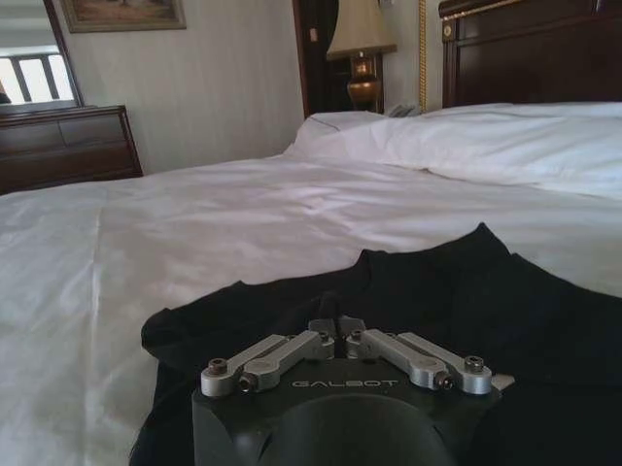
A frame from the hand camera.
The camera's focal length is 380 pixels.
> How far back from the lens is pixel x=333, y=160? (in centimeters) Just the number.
120.1
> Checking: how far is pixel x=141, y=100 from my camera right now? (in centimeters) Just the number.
295.8
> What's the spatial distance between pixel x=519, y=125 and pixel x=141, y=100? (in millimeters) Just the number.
2930
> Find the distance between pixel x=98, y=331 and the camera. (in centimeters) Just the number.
39.6
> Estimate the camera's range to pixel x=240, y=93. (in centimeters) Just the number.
331.7
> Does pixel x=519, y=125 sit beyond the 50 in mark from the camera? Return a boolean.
false
